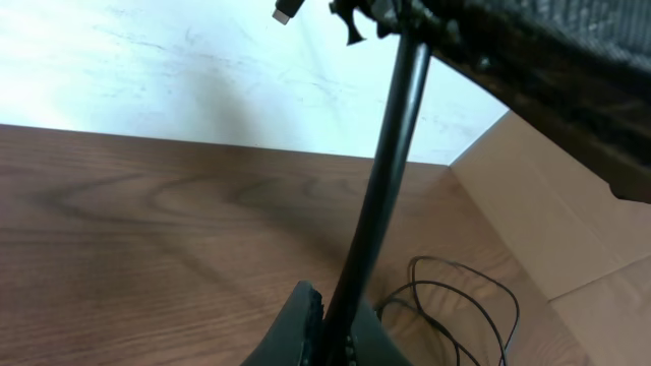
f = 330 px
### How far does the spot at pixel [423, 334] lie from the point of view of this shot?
49.2 centimetres

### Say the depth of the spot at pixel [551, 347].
65.4 centimetres

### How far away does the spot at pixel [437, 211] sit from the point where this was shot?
75.6 centimetres

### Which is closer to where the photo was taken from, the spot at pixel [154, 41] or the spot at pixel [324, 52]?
The spot at pixel [154, 41]

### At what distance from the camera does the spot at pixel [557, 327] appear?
71.6 centimetres

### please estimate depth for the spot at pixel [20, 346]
25.6 centimetres

